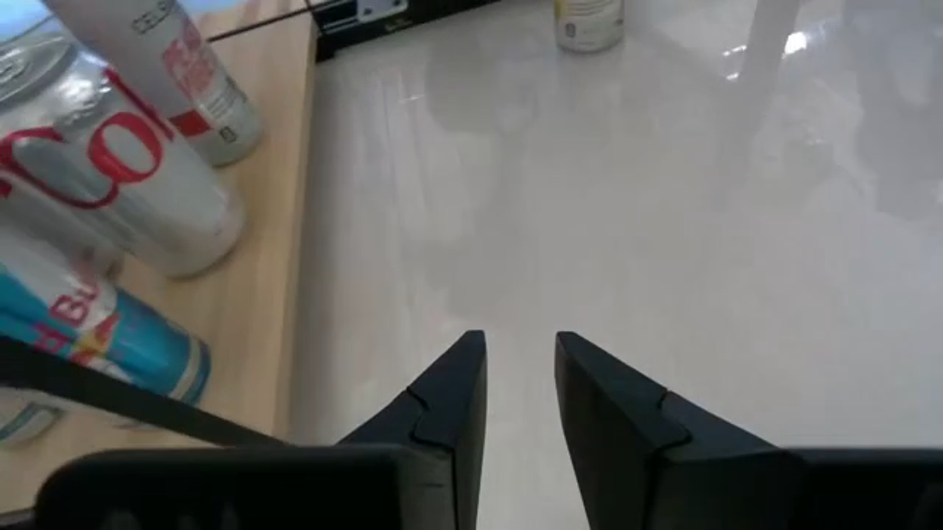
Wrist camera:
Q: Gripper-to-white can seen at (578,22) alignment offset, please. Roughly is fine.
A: 69 mm right, 110 mm up
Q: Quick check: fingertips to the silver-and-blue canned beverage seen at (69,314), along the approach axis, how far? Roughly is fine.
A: 62 mm
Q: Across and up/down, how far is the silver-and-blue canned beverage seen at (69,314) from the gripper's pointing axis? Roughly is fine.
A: 161 mm left, 20 mm down
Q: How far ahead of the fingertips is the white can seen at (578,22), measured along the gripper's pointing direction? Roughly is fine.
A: 321 mm
